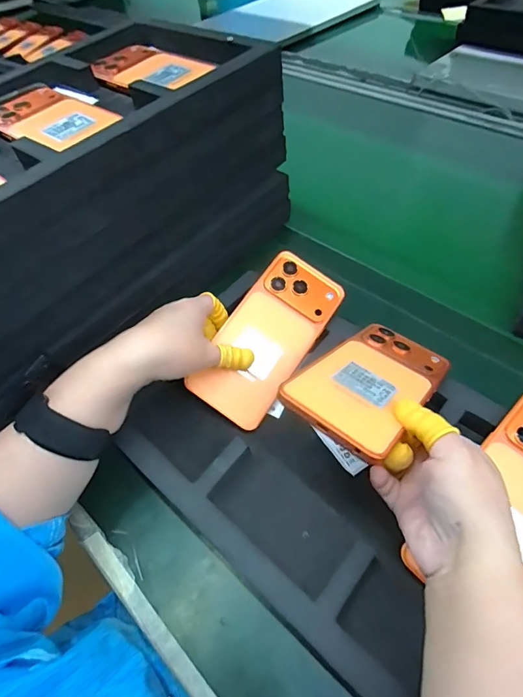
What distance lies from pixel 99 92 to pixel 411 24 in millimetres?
1096

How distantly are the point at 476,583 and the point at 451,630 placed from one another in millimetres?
25

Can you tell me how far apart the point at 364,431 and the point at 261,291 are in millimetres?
172

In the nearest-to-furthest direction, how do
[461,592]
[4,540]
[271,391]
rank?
[461,592] → [4,540] → [271,391]

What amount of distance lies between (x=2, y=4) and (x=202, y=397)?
1766 mm

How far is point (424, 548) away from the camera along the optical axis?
207mm

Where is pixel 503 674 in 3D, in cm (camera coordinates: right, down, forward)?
(9.9, 13.4, 16.2)

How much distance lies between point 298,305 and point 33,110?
312 mm

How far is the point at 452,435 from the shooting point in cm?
21.9

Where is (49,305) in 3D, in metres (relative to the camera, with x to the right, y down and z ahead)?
(-0.172, -0.035, 0.317)

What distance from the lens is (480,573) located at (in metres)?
0.181

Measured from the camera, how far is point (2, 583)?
238mm

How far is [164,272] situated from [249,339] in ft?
0.399

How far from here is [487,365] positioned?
1.246 feet

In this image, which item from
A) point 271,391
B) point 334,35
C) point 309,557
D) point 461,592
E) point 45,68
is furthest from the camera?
point 334,35

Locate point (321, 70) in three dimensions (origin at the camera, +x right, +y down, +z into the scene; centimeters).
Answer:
(12.6, -58.3, 81.4)

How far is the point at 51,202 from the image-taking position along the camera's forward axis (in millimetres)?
282

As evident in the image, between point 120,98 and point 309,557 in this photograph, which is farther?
point 120,98

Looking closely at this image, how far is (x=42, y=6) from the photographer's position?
1358 millimetres

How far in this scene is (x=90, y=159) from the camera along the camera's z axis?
0.955 feet

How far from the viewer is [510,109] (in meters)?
0.663

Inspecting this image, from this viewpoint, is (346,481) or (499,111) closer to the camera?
(346,481)

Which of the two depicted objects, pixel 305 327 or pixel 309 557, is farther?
pixel 305 327
